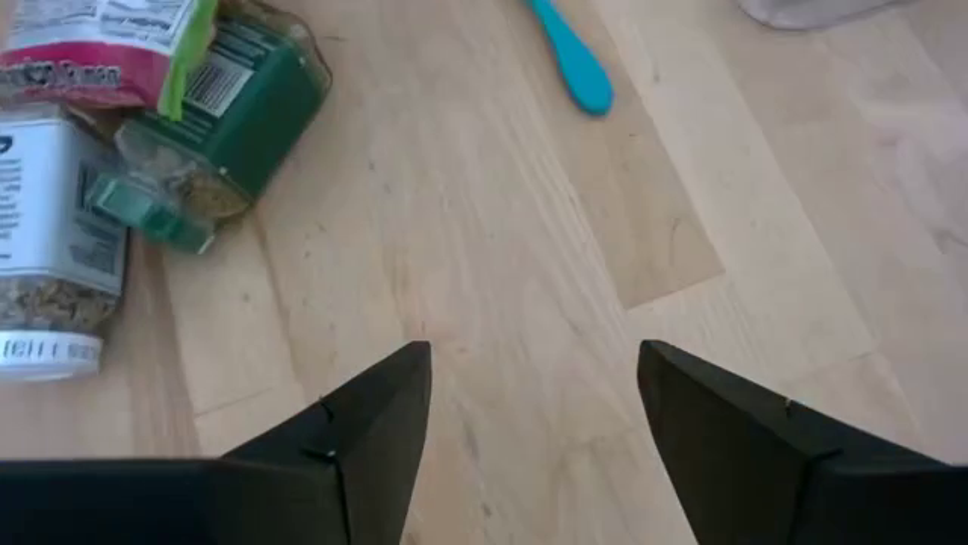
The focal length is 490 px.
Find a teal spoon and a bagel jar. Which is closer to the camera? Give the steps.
Teal spoon: pixel (570, 56), depth: about 23.0 cm
Bagel jar: pixel (49, 241), depth: about 18.0 cm
Depths: 18.0 < 23.0
Closer to the camera: bagel jar
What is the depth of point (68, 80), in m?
0.18
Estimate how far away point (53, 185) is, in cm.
18.5
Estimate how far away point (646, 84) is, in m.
0.23
